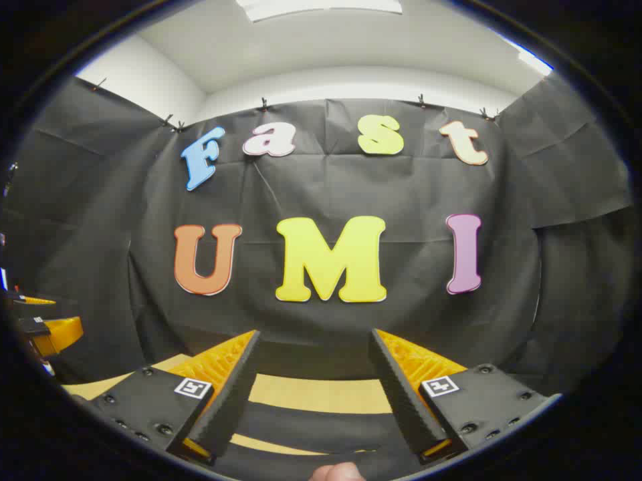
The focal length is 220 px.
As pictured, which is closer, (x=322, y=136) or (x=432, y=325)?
(x=432, y=325)

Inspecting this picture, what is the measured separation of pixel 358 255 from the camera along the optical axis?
77.9cm

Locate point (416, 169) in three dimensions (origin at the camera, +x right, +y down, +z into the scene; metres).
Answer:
(0.427, -0.362, 0.845)

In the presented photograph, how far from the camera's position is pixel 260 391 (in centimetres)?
55.6

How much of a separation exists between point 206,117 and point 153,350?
2.073 m

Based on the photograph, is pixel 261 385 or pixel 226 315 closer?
pixel 261 385

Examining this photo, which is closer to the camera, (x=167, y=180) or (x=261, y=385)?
(x=261, y=385)

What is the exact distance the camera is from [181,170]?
98.0cm

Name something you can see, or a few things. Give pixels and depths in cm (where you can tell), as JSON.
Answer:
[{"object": "table", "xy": [313, 395], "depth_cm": 56.0}, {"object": "jeans", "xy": [320, 421]}]

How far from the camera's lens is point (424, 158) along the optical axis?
0.854m

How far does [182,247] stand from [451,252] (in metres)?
1.178

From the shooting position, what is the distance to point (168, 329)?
781 mm

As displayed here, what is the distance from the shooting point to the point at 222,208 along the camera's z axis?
2.909 ft

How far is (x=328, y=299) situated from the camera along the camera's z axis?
75.6 cm

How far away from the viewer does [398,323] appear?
70.8 centimetres

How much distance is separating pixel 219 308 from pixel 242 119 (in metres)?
1.162

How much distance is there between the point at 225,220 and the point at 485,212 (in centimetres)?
115.9

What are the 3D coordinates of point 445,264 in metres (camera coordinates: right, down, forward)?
(0.488, 0.101, 0.732)
